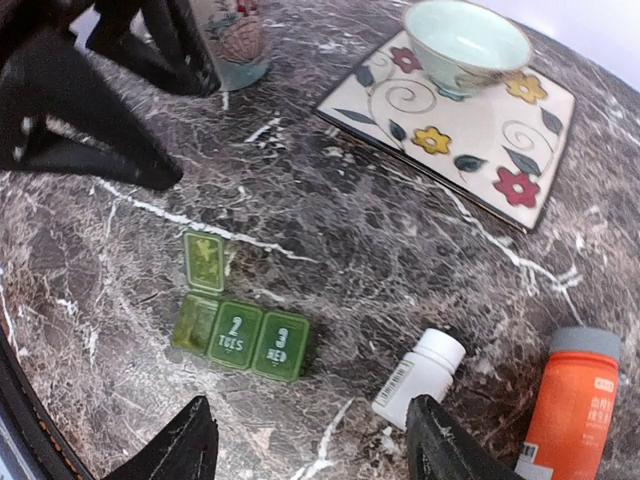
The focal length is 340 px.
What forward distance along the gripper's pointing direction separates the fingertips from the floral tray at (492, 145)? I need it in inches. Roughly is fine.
8 in.
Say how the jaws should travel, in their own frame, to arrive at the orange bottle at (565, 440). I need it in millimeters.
141 mm right, 69 mm down, 9 mm forward.
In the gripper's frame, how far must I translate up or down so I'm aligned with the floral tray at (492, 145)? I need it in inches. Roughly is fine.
2 in up.
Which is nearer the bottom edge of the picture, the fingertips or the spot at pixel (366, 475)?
The spot at pixel (366, 475).
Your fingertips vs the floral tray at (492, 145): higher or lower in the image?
Lower.
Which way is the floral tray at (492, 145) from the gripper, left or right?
Right.
